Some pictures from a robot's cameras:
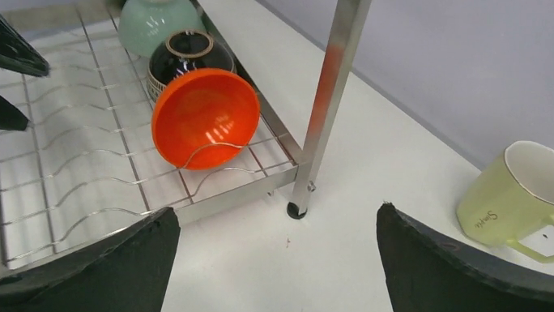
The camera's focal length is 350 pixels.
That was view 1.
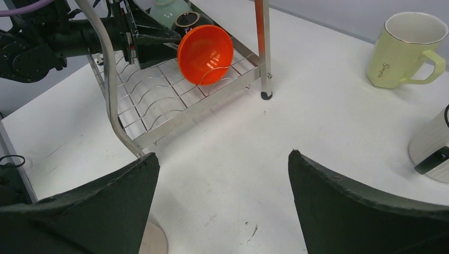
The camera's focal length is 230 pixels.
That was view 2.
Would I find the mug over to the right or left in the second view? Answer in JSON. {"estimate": "right"}
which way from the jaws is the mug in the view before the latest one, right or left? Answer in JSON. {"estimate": "right"}
